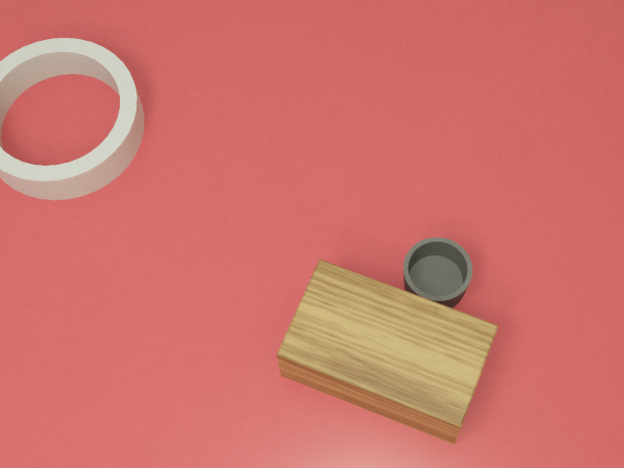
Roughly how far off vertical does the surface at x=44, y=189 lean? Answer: about 0 deg
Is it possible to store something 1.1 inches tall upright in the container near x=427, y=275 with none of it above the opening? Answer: no
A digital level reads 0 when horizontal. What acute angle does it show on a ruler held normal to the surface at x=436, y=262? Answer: about 90 deg
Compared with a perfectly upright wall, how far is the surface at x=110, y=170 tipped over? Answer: about 0 deg
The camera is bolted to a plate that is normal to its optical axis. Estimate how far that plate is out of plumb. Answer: about 66 deg
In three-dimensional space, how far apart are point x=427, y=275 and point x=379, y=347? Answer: about 2.6 inches
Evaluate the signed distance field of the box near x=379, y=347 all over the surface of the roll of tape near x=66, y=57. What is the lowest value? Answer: about 5.3 inches
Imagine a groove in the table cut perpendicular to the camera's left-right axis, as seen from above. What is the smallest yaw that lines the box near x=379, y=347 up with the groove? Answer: about 63 deg
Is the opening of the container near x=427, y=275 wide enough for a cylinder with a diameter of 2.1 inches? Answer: no
